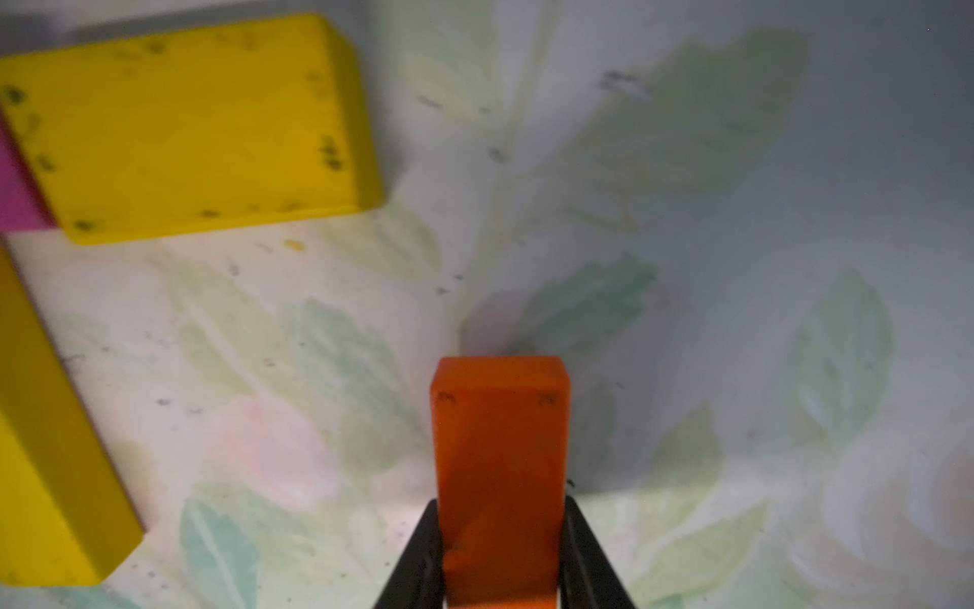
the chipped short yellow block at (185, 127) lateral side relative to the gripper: Left
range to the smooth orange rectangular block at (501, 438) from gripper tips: 4 cm
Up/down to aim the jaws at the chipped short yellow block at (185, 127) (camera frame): Up
